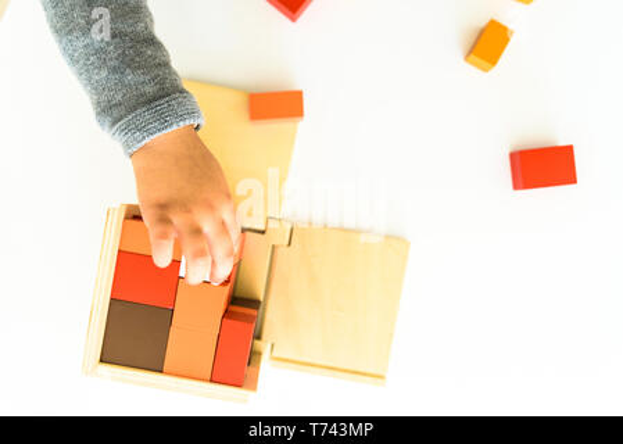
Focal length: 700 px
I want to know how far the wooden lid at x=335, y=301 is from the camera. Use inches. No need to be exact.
21 inches
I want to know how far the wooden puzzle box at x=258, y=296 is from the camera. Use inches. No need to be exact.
21 inches
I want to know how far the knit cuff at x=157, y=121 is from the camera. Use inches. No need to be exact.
17 inches
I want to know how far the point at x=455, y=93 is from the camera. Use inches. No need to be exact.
21 inches
